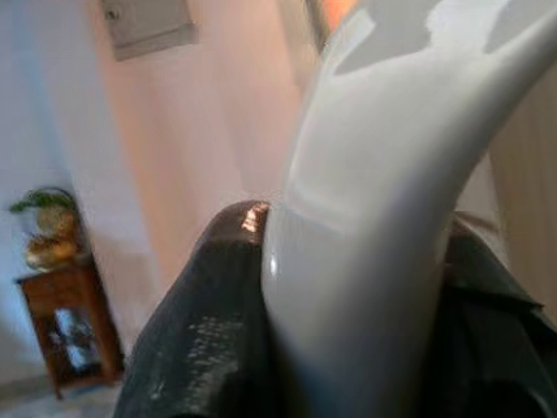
Give me the depth of the spot at pixel (556, 232). (in mm) Answer in a sentence. Answer: It's 891 millimetres away.
Give me the depth of the spot at pixel (415, 348). (in mm) Answer in a sentence. Answer: It's 60 millimetres away.
Give me the depth of the spot at pixel (283, 262). (in mm) Answer in a sentence. Answer: It's 60 millimetres away.
Give me the depth of the spot at pixel (358, 399). (in mm) Answer in a sentence. Answer: It's 60 millimetres away.
Give me the depth of the spot at pixel (307, 300). (in mm) Answer in a sentence. Answer: It's 58 millimetres away.
Give me the depth of the spot at pixel (431, 327). (in mm) Answer in a sentence. Answer: It's 62 millimetres away.
